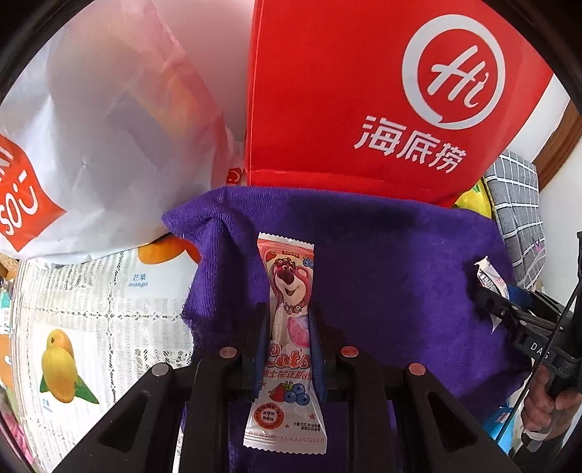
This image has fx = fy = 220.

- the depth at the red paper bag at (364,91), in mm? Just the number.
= 88
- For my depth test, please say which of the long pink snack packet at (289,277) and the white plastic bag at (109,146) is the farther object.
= long pink snack packet
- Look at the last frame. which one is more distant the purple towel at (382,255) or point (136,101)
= purple towel at (382,255)
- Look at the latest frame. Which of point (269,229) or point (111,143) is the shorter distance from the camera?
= point (111,143)
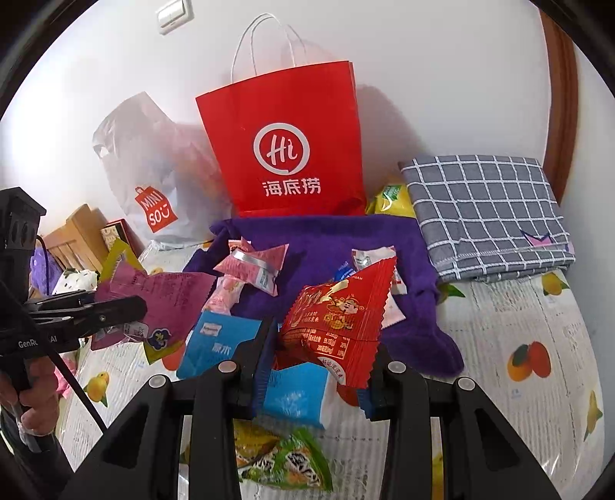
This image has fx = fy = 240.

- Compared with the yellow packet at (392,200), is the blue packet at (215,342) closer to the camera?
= Yes
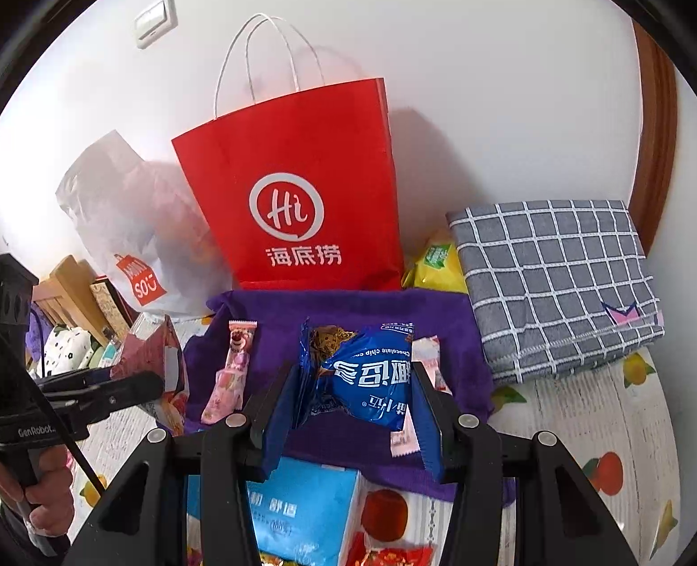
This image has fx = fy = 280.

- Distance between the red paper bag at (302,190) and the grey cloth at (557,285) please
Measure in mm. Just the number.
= 319
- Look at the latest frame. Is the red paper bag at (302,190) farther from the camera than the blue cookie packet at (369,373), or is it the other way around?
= red paper bag
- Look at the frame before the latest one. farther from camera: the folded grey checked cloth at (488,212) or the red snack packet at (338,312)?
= folded grey checked cloth
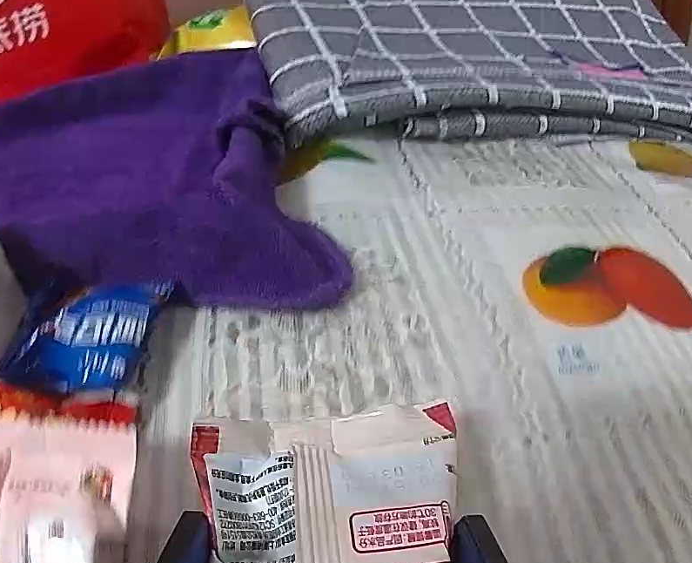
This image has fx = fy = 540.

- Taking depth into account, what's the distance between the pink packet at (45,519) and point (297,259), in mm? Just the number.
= 119
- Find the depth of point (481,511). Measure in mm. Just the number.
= 130
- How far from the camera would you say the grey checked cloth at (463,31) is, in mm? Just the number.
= 342
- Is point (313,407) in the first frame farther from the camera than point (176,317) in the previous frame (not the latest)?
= No
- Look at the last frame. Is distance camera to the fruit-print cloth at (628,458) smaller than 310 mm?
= Yes
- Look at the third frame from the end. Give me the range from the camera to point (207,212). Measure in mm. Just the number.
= 399
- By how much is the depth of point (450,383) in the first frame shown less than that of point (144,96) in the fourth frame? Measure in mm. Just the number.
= 210
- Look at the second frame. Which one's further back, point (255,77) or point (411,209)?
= point (411,209)
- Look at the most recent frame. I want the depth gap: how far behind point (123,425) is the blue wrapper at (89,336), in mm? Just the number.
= 35
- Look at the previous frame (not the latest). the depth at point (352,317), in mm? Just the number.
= 345
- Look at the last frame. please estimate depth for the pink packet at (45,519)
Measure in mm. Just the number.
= 104
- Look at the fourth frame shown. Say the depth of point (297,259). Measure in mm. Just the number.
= 189
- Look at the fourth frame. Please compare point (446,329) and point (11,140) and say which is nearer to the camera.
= point (446,329)
